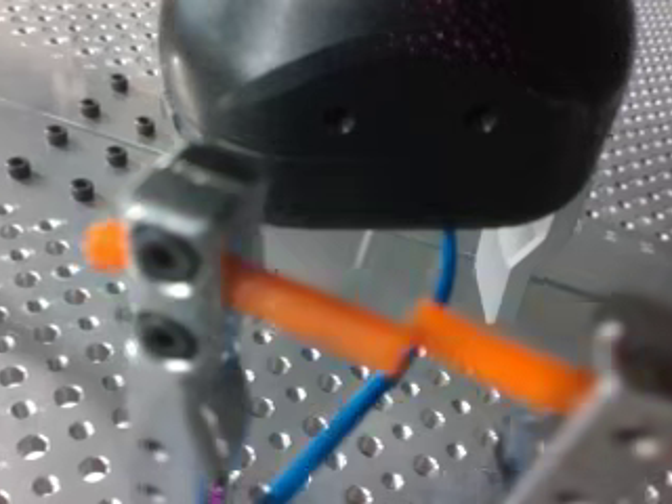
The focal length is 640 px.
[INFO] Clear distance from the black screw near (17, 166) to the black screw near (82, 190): 2.0 centimeters
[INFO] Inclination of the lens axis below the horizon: 41°
